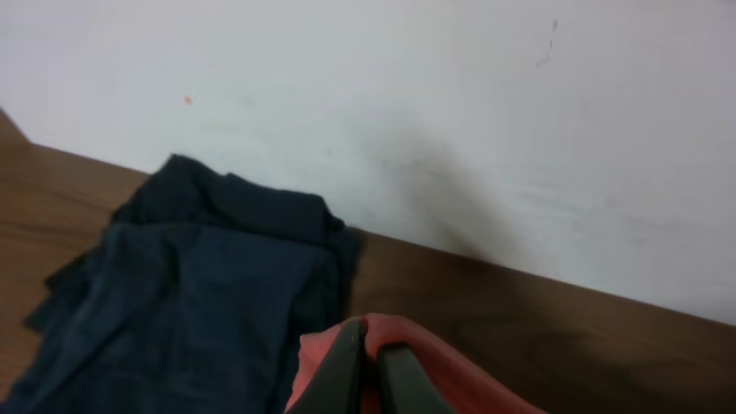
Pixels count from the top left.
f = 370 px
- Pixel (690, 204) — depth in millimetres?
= 358
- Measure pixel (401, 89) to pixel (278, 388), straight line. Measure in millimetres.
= 297
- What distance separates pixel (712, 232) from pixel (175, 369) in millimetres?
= 538
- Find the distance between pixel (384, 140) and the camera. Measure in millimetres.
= 403
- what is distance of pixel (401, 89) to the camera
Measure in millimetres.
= 351
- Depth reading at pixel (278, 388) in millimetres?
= 335
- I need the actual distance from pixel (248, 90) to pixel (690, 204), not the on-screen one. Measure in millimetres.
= 460
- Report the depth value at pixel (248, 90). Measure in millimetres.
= 401
